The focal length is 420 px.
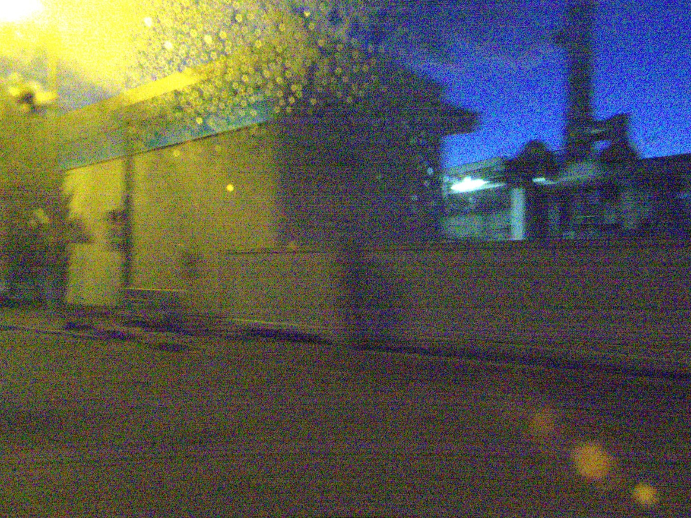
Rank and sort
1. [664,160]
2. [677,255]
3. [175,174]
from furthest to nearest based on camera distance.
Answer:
[664,160] > [175,174] > [677,255]

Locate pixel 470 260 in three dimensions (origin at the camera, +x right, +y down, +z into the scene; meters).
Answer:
(2.27, 0.03, 7.70)

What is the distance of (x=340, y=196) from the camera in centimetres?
1282

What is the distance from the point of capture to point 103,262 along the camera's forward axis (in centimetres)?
1728

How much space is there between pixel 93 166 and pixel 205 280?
27.3 feet

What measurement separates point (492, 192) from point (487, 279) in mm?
23663

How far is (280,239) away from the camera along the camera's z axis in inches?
453

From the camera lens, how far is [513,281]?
731 cm

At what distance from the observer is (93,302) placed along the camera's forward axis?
1756cm

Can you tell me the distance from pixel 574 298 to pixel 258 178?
9.31 m

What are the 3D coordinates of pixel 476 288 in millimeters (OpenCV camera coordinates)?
(2358, 504, 7633)

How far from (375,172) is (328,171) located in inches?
79.4

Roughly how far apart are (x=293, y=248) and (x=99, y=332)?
5.09 metres

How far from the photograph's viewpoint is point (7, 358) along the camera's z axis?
733 cm

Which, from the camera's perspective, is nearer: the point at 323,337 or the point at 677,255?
the point at 677,255

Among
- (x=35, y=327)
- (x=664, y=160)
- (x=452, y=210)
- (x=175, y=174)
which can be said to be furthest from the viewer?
(x=452, y=210)

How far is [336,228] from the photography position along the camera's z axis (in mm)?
12743

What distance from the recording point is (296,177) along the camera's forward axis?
39.0 ft

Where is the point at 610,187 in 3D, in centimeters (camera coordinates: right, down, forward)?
(1501, -385, 2401)

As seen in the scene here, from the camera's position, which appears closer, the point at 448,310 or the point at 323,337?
the point at 448,310

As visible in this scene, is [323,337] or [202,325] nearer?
[323,337]

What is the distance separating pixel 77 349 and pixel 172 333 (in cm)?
213

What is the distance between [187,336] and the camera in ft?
32.4
